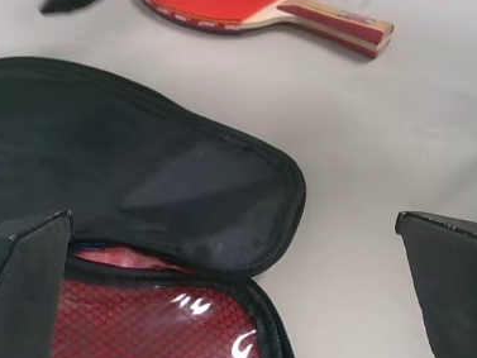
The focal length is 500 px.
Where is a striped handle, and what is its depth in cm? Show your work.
Location: (354, 30)
Edges: (291, 14), (388, 42)
Span in pixels = √((388 - 291)² + (42 - 14)²) = 101 px
True span ≈ 8.5 cm
Distance from the camera = focal length · true span / span in pixels = 500 · 8.5 / 101 = 42.1 cm
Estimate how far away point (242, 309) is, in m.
0.24
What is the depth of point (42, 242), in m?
0.09
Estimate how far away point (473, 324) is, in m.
0.08
